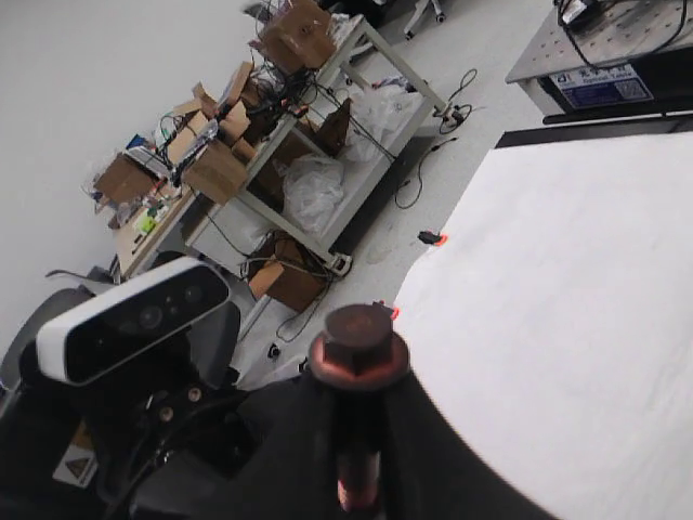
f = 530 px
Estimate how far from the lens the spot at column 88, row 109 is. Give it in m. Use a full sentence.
The spot at column 88, row 109 has a depth from the camera of 3.337m.

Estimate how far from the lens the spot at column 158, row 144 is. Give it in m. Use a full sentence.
The spot at column 158, row 144 has a depth from the camera of 3.064m.

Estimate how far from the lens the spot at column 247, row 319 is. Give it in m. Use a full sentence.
The spot at column 247, row 319 has a depth from the camera of 2.845m.

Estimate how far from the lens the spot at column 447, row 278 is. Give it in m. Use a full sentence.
The spot at column 447, row 278 has a depth from the camera of 0.677m.

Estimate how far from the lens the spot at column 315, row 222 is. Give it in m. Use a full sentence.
The spot at column 315, row 222 has a depth from the camera of 2.409m.

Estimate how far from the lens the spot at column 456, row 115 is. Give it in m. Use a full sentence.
The spot at column 456, row 115 has a depth from the camera of 2.446m.

